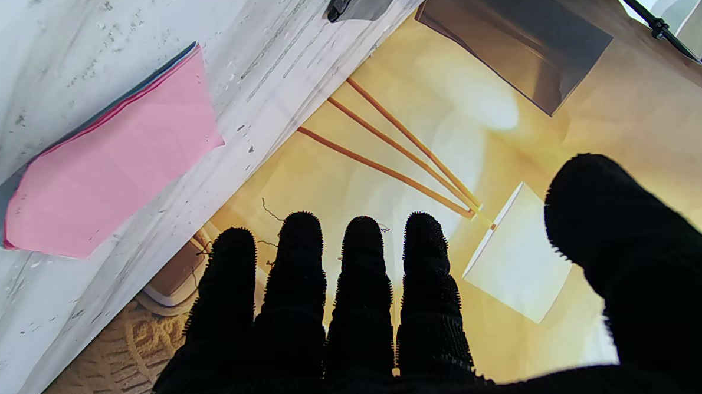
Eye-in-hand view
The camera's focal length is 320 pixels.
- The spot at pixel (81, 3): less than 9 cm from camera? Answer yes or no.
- no
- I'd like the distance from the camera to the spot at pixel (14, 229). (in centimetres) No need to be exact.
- approximately 17 cm
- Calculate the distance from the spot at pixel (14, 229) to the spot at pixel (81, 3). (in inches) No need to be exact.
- approximately 5 in
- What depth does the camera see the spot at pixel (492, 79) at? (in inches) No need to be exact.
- approximately 28 in
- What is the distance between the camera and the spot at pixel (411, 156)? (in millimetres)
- approximately 621 mm
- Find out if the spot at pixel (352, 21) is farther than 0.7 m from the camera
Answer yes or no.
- no
